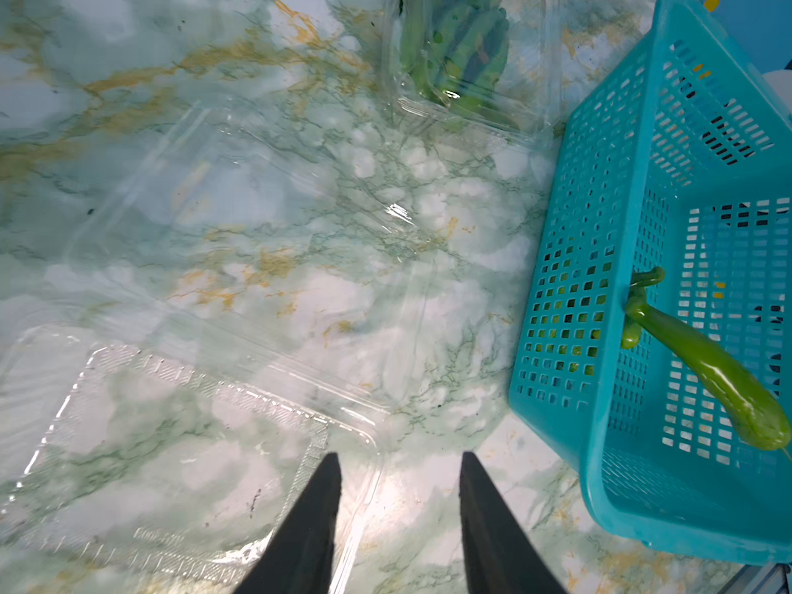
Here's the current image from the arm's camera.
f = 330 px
Q: Is it false that the pepper at (x=758, y=418) sits left of the photo's centre?
A: no
B: yes
A: B
Q: Which half of the photo should I crop off to keep the pepper at (x=758, y=418), left or right?
A: right
B: left
A: B
